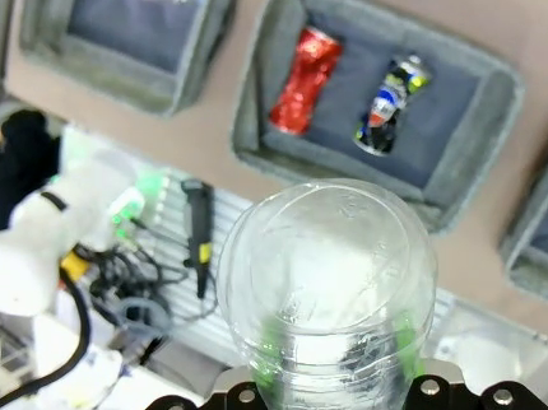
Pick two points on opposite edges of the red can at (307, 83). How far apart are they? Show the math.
True size ≈ 4.0 cm
Opposite edges: (289, 75), (321, 89)
Size in the image = sqrt((321 - 289)^2 + (89 - 75)^2) = 35 px
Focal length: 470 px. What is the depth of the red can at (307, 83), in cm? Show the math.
Depth = focal length * true size / size in the image = 470 * 4.0 / 35 = 53.7 cm
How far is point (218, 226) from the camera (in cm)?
87.8
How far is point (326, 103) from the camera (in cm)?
56.4
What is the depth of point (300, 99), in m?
0.524
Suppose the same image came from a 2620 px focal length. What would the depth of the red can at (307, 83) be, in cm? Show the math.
Depth = focal length * true size / size in the image = 2620 * 4.0 / 35 = 299.4 cm
